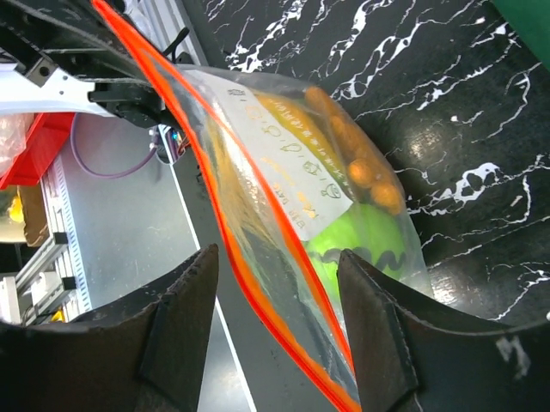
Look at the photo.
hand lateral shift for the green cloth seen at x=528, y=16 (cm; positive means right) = 20.3
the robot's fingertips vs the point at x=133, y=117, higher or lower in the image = lower
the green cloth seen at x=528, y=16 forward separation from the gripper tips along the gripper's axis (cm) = 20.9
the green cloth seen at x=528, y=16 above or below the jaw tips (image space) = above
